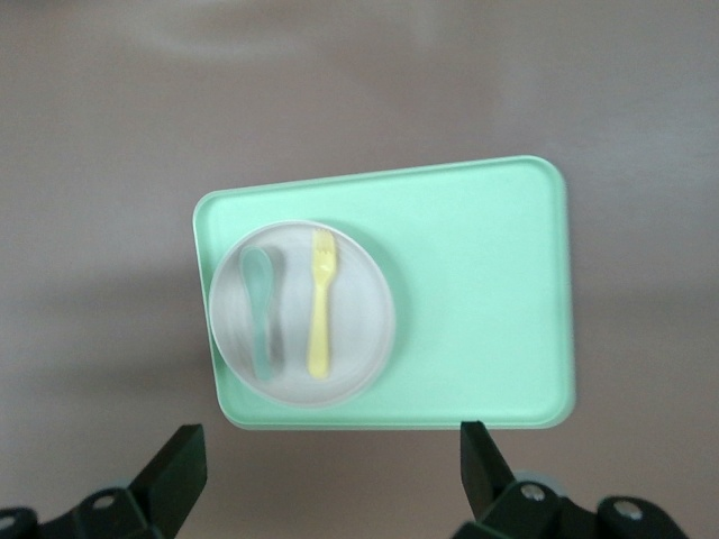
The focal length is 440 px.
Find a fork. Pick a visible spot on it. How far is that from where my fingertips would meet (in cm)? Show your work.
Where the fingertips would meet: at (333, 429), depth ≈ 16.4 cm
Fork: at (321, 303), depth ≈ 45.9 cm
Ahead = object depth - fingertip depth = 45.9 - 16.4 = 29.5 cm
Right of the fingertips ≈ -3.2 cm
Down from the fingertips ≈ -2.6 cm
Distance = sqrt(ahead^2 + right^2 + down^2) = sqrt(29.5^2 + (-3.2)^2 + (-2.6)^2) = 29.8 cm
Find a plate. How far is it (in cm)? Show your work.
Position in the image: (360, 314)
Edge pixels: (260, 229), (345, 400)
Span in the image = sqrt((345 - 260)^2 + (400 - 229)^2) = 191 px
Physical span ≈ 20.4 cm
Distance from the camera = focal length * physical span / span in the image = 440 * 20.4 / 191 = 47.0 cm
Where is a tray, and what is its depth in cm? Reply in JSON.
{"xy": [483, 291], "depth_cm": 42.9}
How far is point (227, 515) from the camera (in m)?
0.527
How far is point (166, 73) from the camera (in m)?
0.467
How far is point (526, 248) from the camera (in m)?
0.416
